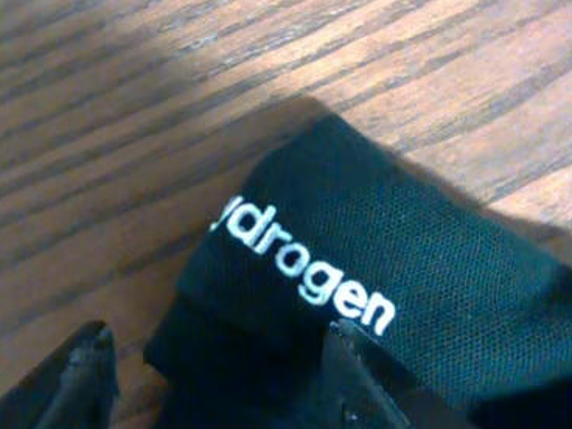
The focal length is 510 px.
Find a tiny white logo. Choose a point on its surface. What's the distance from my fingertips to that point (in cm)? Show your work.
Where the fingertips would meet: pixel (216, 347), depth ≈ 9.5 cm
Tiny white logo: pixel (257, 230), depth ≈ 10.1 cm
Forward = object depth − fingertip depth = 10.1 − 9.5 = 0.6 cm
Right of the fingertips ≈ 0.8 cm
Down from the fingertips ≈ -2.1 cm
Distance = √(forward² + right² + down²) = √(0.6² + 0.8² + (-2.1)²) = 2.3 cm
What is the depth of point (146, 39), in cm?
11.7
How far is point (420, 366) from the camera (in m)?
0.100
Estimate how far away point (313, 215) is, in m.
0.102
